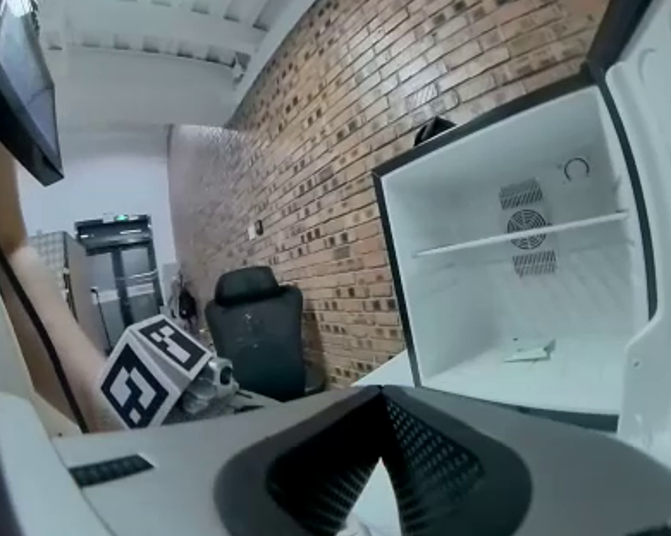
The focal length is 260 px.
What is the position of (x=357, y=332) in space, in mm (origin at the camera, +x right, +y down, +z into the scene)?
(92, 290, 1149)

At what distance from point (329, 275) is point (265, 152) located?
0.934 m

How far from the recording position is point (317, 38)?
3.317 ft

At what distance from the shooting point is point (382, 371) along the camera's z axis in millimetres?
660

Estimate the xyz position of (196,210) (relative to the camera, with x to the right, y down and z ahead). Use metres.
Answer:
(-1.816, -0.720, 3.212)

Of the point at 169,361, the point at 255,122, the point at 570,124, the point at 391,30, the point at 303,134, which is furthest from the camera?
the point at 255,122

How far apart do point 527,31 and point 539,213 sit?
0.509m

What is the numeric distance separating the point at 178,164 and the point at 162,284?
5.958ft

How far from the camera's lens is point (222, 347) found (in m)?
1.242

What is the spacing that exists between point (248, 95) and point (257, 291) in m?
1.471

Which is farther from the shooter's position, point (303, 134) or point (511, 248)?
point (303, 134)

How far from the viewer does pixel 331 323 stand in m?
1.304

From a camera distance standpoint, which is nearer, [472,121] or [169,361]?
[169,361]

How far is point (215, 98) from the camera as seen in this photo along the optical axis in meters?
1.787

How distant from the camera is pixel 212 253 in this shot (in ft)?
9.988

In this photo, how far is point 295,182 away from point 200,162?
91.74 inches

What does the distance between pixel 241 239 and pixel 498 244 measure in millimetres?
2014

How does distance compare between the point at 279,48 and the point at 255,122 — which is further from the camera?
the point at 255,122

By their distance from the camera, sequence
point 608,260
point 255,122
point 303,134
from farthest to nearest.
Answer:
point 255,122
point 303,134
point 608,260

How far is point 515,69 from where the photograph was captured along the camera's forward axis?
0.450 m

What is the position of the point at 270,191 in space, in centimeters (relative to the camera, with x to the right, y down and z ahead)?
(-41.0, -47.1, 157.9)

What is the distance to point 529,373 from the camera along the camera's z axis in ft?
1.167

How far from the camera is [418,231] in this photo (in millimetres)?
492
